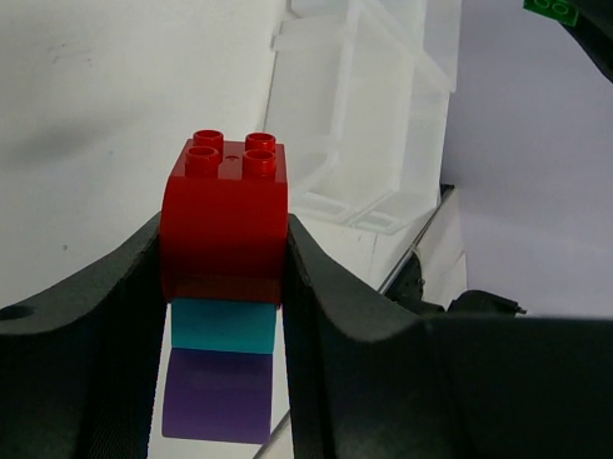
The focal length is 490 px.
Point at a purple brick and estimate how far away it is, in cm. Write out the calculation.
Pixel: (217, 399)
Opposite edges: (165, 392), (270, 399)
Span in the image = sqrt((270 - 165)^2 + (399 - 392)^2) = 105 px
Real span: about 3.0 cm
Distance = focal length * real span / span in the image = 490 * 3.0 / 105 = 14.0 cm
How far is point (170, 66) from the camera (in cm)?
34.5
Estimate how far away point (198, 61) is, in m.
0.36
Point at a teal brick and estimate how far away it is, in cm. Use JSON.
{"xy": [234, 327], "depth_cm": 13.5}
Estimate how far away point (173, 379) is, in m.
0.14
